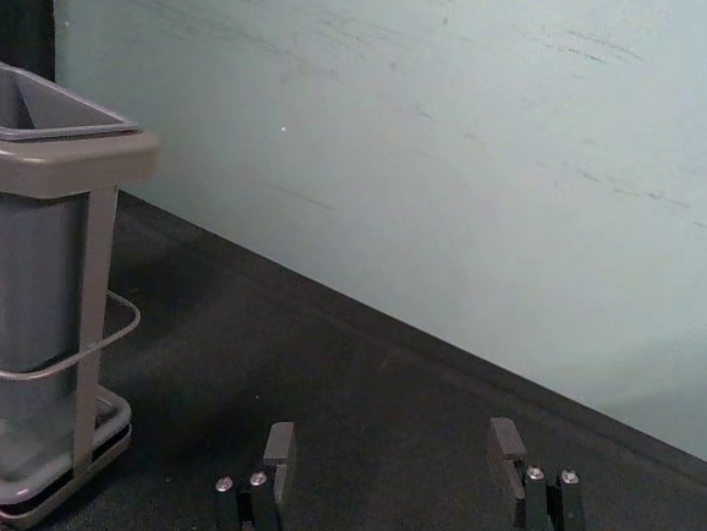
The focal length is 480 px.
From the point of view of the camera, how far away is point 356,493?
0.885 ft

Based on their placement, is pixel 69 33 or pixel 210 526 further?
pixel 69 33

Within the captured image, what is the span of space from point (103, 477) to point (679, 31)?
68.5 cm

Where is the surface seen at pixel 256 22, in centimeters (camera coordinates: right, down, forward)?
(-14.0, -34.9, 68.5)

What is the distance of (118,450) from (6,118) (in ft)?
0.526

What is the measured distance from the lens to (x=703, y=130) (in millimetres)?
562

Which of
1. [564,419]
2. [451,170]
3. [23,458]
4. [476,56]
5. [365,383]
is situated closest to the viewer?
[23,458]

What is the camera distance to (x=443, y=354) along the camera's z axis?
1.353 feet

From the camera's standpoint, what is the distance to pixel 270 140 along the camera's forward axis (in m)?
0.744

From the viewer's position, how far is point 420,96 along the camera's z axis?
2.135 feet

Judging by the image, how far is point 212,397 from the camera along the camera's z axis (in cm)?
30.2

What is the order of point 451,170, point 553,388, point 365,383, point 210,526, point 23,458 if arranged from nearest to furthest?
point 23,458 < point 210,526 < point 365,383 < point 451,170 < point 553,388

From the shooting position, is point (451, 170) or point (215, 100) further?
point (215, 100)

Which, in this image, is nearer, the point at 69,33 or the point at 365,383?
the point at 365,383

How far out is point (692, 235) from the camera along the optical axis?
23.86 inches

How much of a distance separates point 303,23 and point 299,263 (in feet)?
1.197

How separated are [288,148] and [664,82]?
0.504 meters

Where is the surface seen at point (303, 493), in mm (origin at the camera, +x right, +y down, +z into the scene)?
(-27, 124, 261)

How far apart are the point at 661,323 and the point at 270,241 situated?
1.960ft

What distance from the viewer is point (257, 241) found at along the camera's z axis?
0.820 metres

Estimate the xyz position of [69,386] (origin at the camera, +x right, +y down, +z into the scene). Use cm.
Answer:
(-11.5, 4.9, 19.6)

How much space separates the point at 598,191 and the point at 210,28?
0.598m

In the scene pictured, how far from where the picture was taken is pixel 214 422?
285 millimetres
